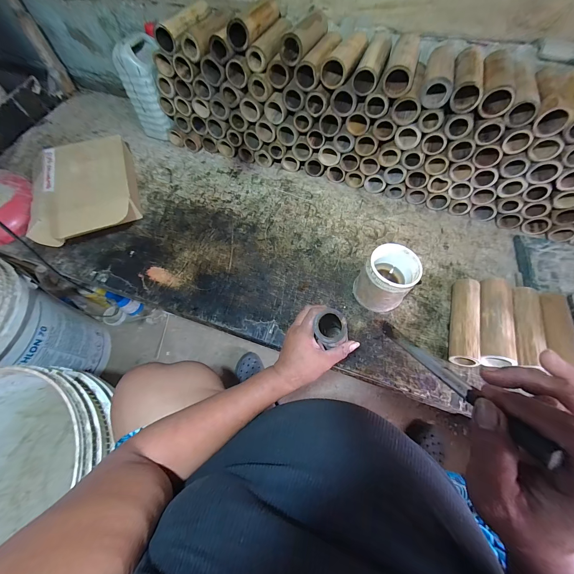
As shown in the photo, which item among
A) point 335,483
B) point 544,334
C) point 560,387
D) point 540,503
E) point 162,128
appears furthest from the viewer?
point 162,128

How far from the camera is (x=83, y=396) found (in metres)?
0.51

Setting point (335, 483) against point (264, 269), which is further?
point (264, 269)

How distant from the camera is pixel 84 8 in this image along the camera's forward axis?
80.8 centimetres

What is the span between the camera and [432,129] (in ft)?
1.91

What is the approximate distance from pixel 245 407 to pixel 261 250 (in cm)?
38.3

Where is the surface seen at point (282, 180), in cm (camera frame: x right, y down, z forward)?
(-1.4, -31.3, 77.5)

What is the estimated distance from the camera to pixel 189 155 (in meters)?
0.83

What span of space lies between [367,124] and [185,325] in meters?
0.97

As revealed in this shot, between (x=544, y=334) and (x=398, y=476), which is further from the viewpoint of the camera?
(x=544, y=334)

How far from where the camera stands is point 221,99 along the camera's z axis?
68.8 centimetres

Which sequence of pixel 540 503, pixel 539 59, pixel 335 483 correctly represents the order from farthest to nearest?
pixel 539 59
pixel 335 483
pixel 540 503

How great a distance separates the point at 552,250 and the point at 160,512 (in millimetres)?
946

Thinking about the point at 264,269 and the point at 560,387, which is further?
the point at 264,269

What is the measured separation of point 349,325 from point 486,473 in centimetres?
39.4

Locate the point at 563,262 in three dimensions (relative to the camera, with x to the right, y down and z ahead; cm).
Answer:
(67.5, -6.0, 64.7)

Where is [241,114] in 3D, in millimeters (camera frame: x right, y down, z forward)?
(-120, -456, 698)

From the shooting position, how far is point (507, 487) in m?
0.16

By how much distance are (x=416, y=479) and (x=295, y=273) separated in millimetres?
431

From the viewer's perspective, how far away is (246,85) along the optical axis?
0.63 m

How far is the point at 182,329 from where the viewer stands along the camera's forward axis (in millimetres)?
1124

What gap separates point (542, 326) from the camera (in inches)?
20.10

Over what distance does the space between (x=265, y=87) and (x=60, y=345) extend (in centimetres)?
96.6
